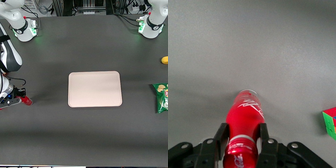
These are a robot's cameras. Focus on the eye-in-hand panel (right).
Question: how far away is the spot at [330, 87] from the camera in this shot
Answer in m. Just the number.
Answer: 0.288

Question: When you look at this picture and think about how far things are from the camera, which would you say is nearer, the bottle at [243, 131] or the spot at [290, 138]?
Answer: bottle at [243, 131]

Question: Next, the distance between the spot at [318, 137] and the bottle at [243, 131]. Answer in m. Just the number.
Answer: 0.246

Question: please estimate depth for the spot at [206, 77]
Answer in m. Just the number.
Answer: 0.279

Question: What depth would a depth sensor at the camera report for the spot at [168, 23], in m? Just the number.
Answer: 0.263

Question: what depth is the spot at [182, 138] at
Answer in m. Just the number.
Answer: 0.296

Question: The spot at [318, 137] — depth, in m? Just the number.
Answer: 0.303

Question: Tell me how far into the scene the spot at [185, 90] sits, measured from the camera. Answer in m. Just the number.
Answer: 0.282

